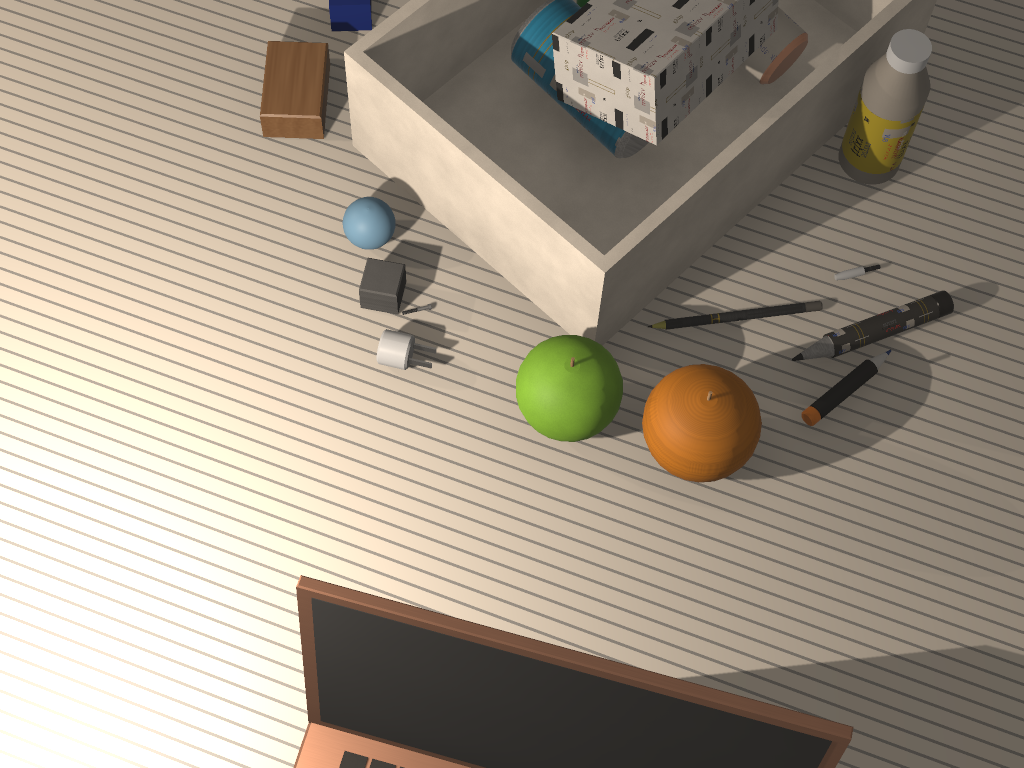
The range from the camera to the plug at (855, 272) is one hundred thirty-two centimetres.
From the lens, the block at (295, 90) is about one hundred thirty-six centimetres away.
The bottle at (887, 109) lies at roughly one hundred twenty-eight centimetres from the camera.
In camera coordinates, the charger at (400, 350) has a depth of one hundred twenty-six centimetres.
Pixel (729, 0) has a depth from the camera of one hundred twenty-seven centimetres.
